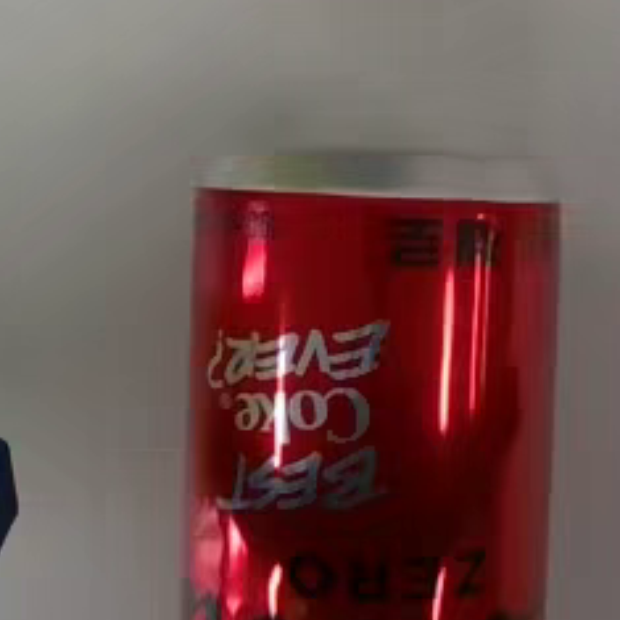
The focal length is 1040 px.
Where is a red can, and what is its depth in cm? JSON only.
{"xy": [368, 481], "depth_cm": 12.5}
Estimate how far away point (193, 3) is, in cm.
18.2
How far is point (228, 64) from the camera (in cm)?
18.2
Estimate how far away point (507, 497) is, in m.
0.13
